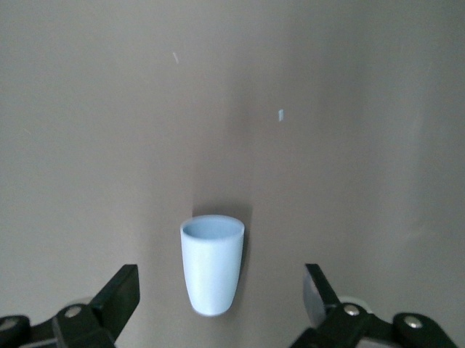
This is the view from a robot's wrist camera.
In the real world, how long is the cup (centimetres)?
The length of the cup is about 13.1cm.

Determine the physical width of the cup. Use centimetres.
The cup is roughly 7.3cm across.

